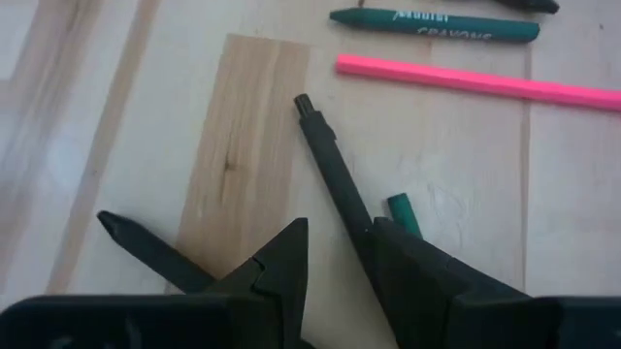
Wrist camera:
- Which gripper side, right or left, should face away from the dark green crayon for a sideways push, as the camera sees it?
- Left.
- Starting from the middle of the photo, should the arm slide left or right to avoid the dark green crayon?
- Left.
